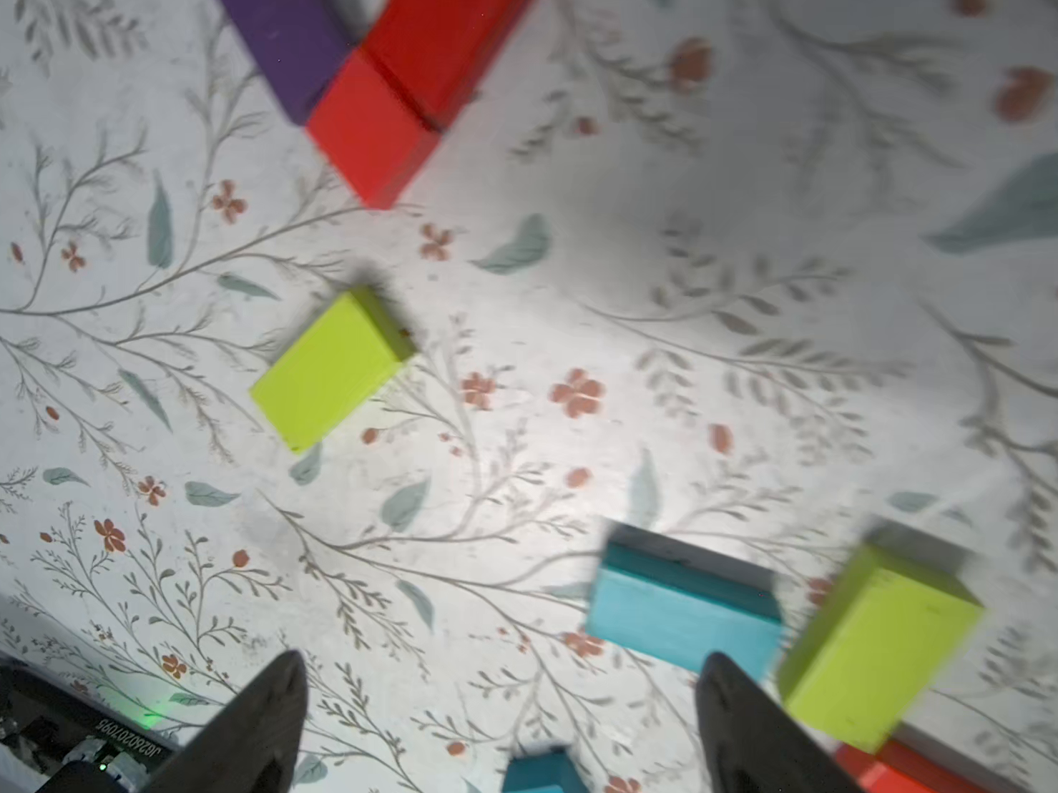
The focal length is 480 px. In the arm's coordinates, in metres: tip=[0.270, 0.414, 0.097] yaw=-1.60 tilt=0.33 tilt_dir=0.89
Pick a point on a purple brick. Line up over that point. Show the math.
Purple brick: pixel (287, 21)
Where the gripper would land: (573, 489)
Gap right in the image ~ -0.089 m
Gap up in the image ~ 0.139 m
Image right, in the arm's axes = (cos(yaw), sin(yaw)) = (cos(-1.60), sin(-1.60)) = (-0.029, -1.000)
Image up, in the arm's axes = (-sin(yaw), cos(yaw)) = (1.000, -0.029)
Move = gap right * image right + gap up * image up = -0.089 * (-0.029, -1.000) + 0.139 * (1.000, -0.029) = (0.142, 0.085) m
Target = tip + move = (0.270, 0.414) + (0.142, 0.085) = (0.412, 0.499) m
Distance to move = sqrt(0.142**2 + 0.085**2) = 0.165 m
Lined up before the move (within 0.02 m)? 0.165 >= 0.02, so no
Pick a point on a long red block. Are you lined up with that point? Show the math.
Long red block: pixel (435, 39)
Where the gripper would land: (573, 489)
Gap right in the image ~ -0.040 m
Gap up in the image ~ 0.129 m
Image right, in the arm's axes = (cos(yaw), sin(yaw)) = (cos(-1.60), sin(-1.60)) = (-0.029, -1.000)
Image up, in the arm's axes = (-sin(yaw), cos(yaw)) = (1.000, -0.029)
Move = gap right * image right + gap up * image up = -0.040 * (-0.029, -1.000) + 0.129 * (1.000, -0.029) = (0.130, 0.036) m
Target = tip + move = (0.270, 0.414) + (0.130, 0.036) = (0.400, 0.450) m
Distance to move = sqrt(0.130**2 + 0.036**2) = 0.135 m
Lined up (within 0.02 m)? 0.135 >= 0.02, so no
